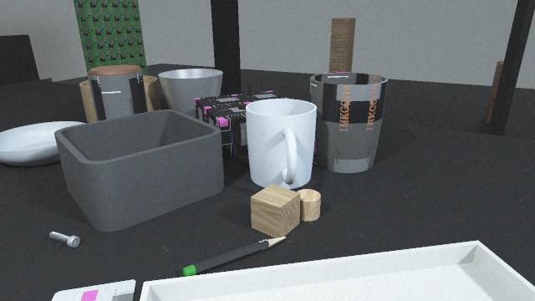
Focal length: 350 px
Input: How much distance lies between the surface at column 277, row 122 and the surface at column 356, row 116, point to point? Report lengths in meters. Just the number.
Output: 0.098
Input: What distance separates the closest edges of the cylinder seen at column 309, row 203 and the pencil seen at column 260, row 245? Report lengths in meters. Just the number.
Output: 0.035
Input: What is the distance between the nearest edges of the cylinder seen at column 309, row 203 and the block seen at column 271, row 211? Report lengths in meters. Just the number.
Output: 0.005
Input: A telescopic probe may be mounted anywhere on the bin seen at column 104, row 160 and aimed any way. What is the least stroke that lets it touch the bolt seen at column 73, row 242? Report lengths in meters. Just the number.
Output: 0.020
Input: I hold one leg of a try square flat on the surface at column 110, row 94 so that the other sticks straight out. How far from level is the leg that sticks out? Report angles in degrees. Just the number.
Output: 0
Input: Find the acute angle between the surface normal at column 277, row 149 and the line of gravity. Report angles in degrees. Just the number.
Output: 88
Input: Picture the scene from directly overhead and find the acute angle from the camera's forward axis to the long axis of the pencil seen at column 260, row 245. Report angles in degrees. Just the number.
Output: 61
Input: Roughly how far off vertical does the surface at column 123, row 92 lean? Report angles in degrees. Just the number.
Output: 0
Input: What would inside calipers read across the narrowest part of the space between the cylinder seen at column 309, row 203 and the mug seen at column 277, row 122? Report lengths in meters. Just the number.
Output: 0.012
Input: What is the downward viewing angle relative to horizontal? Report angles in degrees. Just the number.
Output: 21
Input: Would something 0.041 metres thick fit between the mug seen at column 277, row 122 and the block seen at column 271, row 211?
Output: no
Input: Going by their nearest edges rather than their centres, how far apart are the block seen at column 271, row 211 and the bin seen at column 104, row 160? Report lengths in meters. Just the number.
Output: 0.072
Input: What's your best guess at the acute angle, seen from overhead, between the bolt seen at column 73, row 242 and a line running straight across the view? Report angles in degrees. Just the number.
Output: 23
